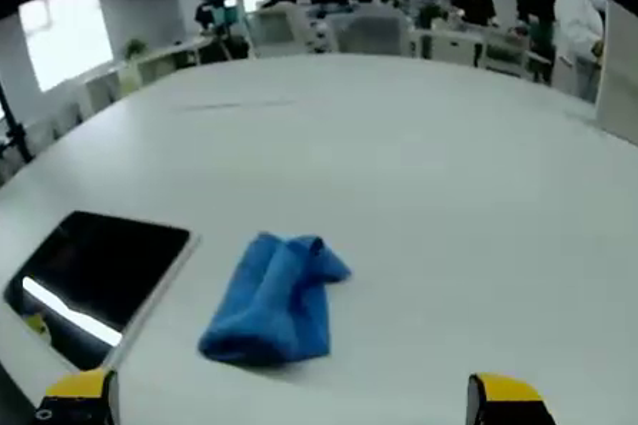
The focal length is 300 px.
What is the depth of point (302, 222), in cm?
26.7
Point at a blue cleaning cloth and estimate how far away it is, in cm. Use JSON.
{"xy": [271, 321], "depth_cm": 16.2}
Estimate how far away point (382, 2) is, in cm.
350.5
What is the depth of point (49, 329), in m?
0.20
